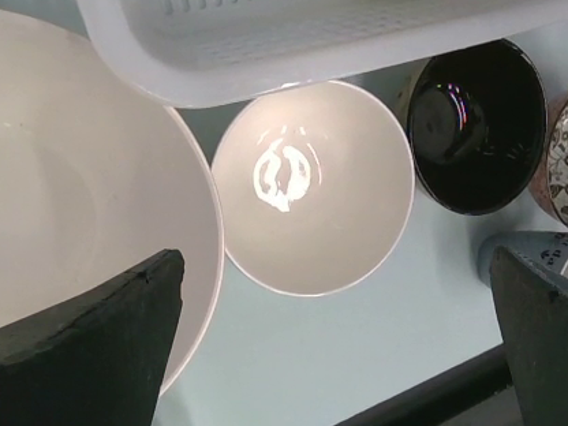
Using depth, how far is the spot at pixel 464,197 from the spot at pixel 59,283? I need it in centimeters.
24.7 cm
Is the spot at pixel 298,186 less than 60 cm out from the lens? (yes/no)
Yes
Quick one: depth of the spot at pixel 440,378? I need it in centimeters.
42.4 cm
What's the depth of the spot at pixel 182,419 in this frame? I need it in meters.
0.345 m
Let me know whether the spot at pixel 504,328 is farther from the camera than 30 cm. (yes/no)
No
